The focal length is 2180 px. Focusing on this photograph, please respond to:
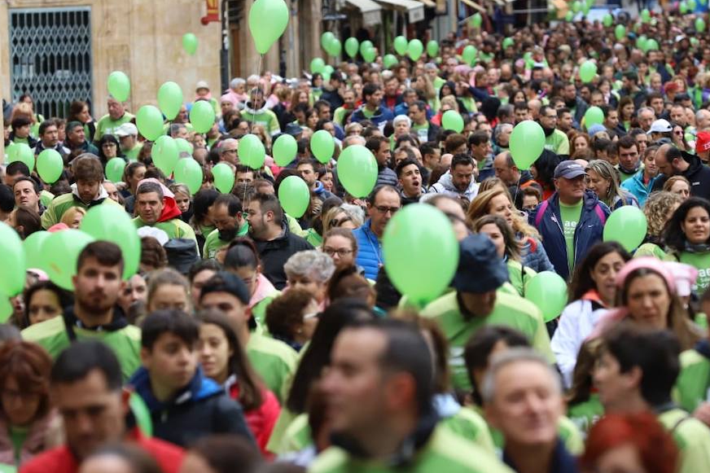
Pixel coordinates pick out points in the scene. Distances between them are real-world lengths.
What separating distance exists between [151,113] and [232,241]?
544 centimetres

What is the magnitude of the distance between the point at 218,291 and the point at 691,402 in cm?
185

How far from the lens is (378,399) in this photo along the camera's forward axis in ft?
15.6

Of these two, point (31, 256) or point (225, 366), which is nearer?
point (225, 366)

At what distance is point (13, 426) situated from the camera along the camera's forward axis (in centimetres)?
641

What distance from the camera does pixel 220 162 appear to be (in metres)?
15.1

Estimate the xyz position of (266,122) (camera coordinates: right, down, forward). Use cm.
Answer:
(-82, -105, 2011)

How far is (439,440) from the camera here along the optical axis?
491cm

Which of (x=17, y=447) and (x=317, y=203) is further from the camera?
(x=317, y=203)

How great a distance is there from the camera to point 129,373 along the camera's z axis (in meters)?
7.27

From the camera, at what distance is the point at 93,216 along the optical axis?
851cm

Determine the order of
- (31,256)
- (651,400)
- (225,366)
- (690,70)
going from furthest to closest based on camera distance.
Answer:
1. (690,70)
2. (31,256)
3. (225,366)
4. (651,400)

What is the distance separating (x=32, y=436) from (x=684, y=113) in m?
12.6

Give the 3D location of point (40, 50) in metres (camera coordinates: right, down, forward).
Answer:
(-4.39, -2.59, 30.27)

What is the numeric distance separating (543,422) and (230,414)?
1311 millimetres

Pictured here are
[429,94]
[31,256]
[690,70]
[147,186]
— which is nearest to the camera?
[31,256]

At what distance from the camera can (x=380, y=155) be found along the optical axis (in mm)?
14993

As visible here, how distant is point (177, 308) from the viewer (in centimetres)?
701

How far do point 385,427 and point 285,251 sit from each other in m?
6.03

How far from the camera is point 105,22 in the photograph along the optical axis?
30.4 metres

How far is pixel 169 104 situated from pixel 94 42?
12.5 m

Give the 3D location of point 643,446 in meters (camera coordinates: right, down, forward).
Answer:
(0.63, 0.46, 4.79)

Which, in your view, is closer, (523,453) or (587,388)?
(523,453)
